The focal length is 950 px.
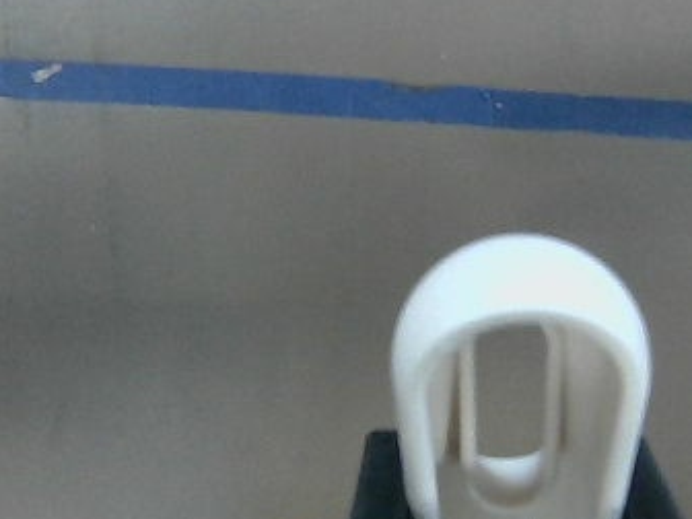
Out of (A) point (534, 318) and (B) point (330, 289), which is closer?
(A) point (534, 318)

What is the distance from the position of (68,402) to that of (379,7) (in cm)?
13.7

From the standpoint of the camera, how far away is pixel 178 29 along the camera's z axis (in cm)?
23.9

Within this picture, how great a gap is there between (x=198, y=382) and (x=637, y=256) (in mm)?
123

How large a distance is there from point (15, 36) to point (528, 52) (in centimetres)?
12.7

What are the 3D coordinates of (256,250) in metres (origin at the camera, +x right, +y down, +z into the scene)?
(-0.023, -0.002, 0.253)

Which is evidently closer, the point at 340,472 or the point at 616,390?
the point at 616,390

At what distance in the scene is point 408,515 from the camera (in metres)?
0.13

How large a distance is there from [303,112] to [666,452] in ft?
0.44

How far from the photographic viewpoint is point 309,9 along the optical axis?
0.23 meters

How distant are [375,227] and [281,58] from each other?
0.05m

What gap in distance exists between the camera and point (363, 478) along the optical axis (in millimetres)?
134

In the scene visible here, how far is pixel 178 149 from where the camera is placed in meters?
0.25

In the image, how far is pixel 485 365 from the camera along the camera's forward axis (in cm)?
25.5

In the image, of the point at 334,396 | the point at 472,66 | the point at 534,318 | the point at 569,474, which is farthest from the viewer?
the point at 334,396

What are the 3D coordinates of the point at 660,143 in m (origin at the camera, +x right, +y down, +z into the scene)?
(0.079, -0.029, 0.235)

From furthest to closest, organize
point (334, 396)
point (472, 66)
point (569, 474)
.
point (334, 396), point (472, 66), point (569, 474)

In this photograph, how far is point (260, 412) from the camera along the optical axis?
0.872 feet

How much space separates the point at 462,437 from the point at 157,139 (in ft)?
0.44

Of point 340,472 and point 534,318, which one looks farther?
point 340,472

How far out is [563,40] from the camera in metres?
0.23

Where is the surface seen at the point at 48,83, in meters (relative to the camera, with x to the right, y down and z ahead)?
(-0.074, -0.044, 0.246)

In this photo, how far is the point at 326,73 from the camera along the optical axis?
23.9 centimetres
